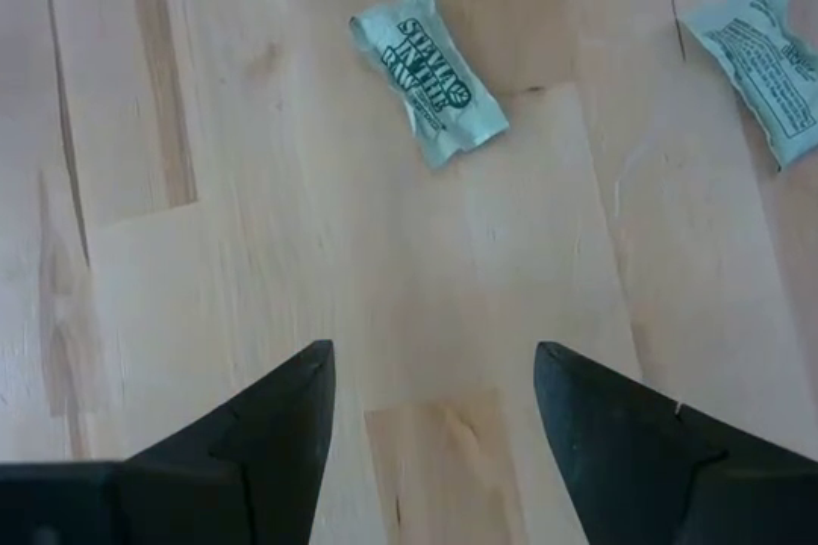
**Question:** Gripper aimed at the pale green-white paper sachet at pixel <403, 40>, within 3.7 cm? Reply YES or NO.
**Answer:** NO

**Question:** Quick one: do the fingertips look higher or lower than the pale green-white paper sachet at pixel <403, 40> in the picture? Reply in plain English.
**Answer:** In the picture, the fingertips appear lower than the pale green-white paper sachet at pixel <403, 40>.

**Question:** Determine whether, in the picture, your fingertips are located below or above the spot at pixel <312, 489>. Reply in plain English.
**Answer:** In the picture, the fingertips are above the spot at pixel <312, 489>.

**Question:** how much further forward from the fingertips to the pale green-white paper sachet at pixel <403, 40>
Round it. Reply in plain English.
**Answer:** Close to 7 cm.

